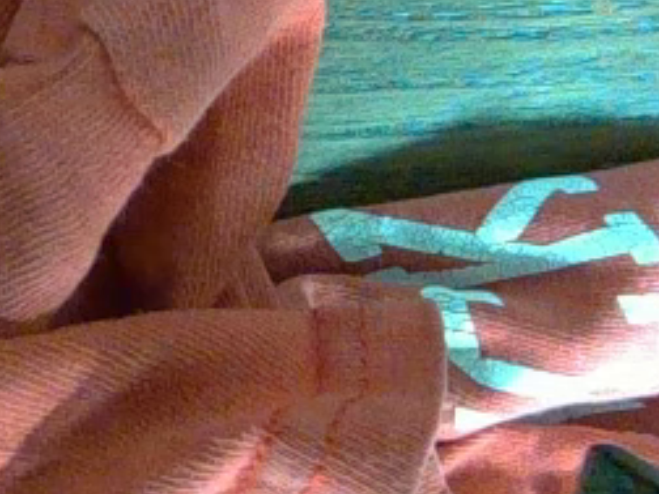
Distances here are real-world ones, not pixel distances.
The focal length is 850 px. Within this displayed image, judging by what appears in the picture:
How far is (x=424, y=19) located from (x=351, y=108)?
0.65 inches

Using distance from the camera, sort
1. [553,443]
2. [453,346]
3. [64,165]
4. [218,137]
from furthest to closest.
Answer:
[553,443], [453,346], [218,137], [64,165]

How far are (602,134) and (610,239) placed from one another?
1.7 centimetres

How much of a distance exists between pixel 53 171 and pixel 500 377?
77mm

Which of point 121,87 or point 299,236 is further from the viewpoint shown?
point 299,236

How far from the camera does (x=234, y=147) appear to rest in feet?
0.361

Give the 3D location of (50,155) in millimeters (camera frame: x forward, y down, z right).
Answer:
(82, -9, -28)

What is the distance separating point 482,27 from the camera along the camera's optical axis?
0.427 feet

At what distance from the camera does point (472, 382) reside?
0.131 meters

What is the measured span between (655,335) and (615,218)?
19 millimetres

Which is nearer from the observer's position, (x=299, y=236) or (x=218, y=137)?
(x=218, y=137)

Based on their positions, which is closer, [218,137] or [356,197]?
[218,137]

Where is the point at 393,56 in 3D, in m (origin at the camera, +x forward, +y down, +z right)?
(0.128, -0.028, 0.009)

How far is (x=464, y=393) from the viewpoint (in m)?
0.132

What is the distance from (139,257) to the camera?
4.44 inches

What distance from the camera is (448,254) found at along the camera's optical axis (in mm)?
134

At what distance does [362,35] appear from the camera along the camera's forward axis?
0.126 metres

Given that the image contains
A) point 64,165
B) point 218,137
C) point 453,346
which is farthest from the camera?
point 453,346

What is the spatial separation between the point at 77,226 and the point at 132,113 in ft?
0.043

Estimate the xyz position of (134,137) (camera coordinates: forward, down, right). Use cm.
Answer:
(8.8, -1.2, -2.1)

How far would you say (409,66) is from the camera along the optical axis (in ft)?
0.425

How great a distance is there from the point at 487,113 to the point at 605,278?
0.031m

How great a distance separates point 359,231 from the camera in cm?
13.1
